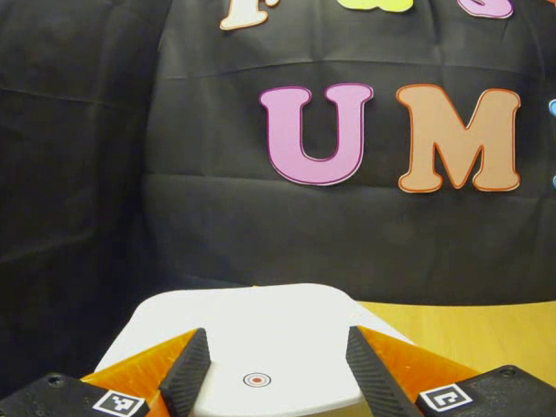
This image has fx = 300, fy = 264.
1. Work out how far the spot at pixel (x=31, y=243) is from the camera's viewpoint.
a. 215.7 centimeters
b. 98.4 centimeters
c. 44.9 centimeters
c. 44.9 centimeters
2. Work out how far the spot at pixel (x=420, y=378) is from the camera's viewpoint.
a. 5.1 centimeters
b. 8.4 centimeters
b. 8.4 centimeters
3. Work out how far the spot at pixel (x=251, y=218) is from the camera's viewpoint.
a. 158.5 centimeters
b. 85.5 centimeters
b. 85.5 centimeters
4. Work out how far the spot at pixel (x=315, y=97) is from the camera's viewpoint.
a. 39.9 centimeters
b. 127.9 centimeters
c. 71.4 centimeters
c. 71.4 centimeters
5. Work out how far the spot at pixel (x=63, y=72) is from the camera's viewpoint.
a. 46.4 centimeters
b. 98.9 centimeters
a. 46.4 centimeters
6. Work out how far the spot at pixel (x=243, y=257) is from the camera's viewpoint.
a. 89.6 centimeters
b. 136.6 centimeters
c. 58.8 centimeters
a. 89.6 centimeters
